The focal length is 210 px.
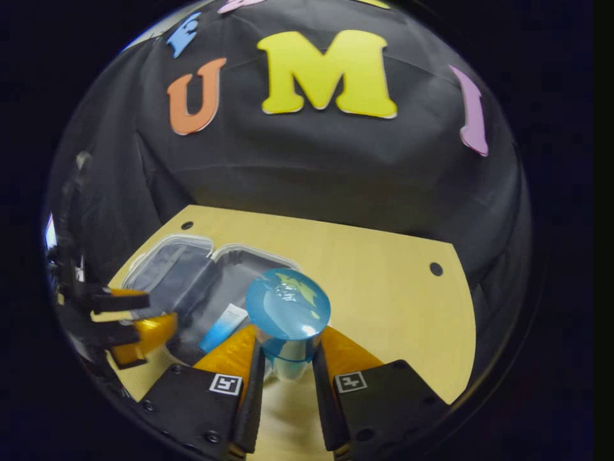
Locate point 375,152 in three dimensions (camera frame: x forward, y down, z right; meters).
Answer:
(0.489, -0.242, 0.191)

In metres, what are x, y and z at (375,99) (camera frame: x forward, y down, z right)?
(0.391, -0.384, 0.189)

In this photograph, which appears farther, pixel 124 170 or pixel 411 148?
pixel 124 170

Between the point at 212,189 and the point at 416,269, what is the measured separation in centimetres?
82.2

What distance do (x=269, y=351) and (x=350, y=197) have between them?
1.889 feet

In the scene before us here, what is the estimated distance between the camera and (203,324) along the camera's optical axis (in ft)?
1.111

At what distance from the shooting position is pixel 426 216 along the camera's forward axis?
588mm

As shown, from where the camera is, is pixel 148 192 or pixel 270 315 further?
pixel 148 192

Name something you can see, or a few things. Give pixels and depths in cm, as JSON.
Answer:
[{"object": "bottle", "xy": [288, 314], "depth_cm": 7.6}]

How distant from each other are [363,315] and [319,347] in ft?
1.069

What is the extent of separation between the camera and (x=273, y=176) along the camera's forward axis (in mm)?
633

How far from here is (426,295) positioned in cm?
42.4

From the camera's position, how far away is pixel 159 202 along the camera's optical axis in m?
0.906

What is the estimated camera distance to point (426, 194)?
537mm

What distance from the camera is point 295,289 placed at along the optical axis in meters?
0.087

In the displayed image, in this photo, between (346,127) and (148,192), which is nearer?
(346,127)

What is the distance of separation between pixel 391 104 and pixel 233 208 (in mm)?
720

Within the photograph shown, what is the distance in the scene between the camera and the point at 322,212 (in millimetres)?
678
